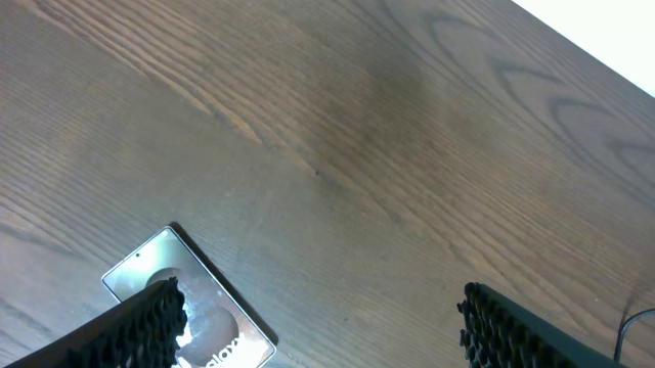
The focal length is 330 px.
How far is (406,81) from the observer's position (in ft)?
1.32

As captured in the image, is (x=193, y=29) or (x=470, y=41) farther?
(x=470, y=41)

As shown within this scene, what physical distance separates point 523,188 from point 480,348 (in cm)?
38.1

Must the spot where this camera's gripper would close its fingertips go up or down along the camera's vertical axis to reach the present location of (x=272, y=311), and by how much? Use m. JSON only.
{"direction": "down", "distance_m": 0.095}

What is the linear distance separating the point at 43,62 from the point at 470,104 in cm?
46.8

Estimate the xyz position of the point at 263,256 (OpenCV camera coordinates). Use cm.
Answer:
(-6.8, 7.4, 34.2)

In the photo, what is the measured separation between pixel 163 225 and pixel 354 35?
301 mm

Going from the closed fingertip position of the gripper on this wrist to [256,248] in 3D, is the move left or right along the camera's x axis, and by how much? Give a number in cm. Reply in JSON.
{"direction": "left", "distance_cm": 7.5}

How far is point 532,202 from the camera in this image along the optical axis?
1.349 feet

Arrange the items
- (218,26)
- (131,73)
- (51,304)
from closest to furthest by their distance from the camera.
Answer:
(51,304)
(131,73)
(218,26)

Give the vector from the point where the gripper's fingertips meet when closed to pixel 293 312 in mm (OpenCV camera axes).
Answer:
(-37, 97, 244)

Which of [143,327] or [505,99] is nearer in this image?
[143,327]

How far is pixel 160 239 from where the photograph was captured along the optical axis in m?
0.32

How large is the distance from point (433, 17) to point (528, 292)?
35.9 centimetres

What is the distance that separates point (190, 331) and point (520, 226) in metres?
0.39

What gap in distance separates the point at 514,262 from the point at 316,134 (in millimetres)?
279

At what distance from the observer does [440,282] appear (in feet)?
1.23

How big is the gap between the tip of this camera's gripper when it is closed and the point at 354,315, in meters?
0.28

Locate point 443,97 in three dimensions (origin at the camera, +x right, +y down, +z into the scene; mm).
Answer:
(139, -107, 408)

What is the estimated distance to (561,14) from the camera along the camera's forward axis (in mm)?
435

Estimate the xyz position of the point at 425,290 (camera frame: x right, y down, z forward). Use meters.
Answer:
(0.106, 0.119, 0.369)

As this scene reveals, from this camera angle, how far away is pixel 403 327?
0.36 metres

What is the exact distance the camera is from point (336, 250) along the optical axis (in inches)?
14.04

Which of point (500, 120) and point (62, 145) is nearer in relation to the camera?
point (62, 145)

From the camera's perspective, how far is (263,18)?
1.239 feet

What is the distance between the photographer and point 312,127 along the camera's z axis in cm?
37.1

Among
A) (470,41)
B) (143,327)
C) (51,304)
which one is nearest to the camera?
(143,327)
